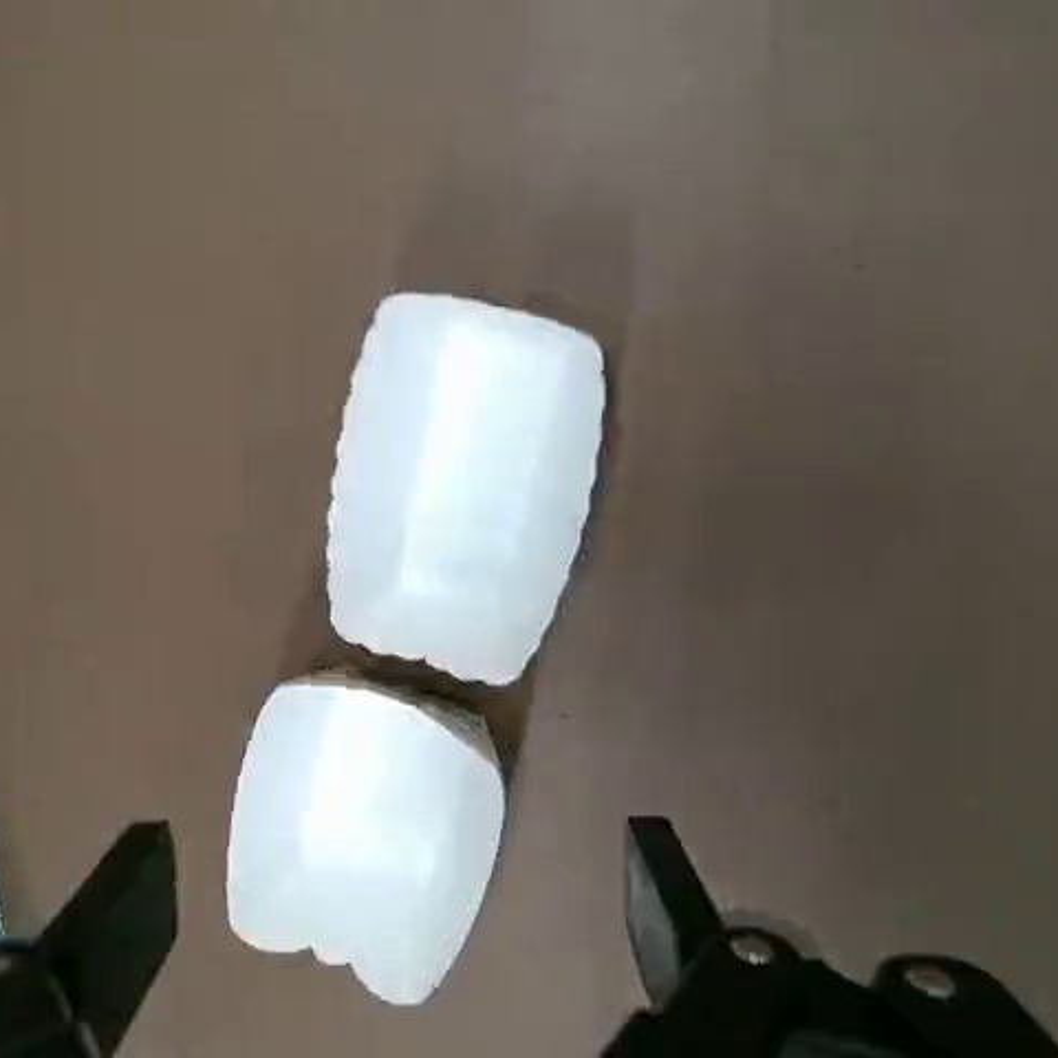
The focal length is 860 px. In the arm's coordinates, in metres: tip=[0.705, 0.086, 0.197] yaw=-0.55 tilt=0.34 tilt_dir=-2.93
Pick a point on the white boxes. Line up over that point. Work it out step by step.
White boxes: pixel (466, 486)
Spot straight below the gripper: (537, 550)
Error right in the picture ≈ -0.024 m
Error up in the picture ≈ 0.022 m
Picture right, in the arm's axes = (cos(yaw), sin(yaw)) = (cos(-0.55), sin(-0.55)) = (0.853, -0.523)
Picture up, in the arm's axes = (-sin(yaw), cos(yaw)) = (0.523, 0.853)
Move = error right × picture right + error up × picture up = -0.024 × (0.853, -0.523) + 0.022 × (0.523, 0.853) = (-0.009, 0.031) m
Target = tip + move = (0.705, 0.086) + (-0.009, 0.031) = (0.696, 0.117) m
Length of the move = √((-0.009)² + 0.031²) = 0.032 m
Already lined up (within 0.02 m)? 0.032 ≥ 0.02, so no
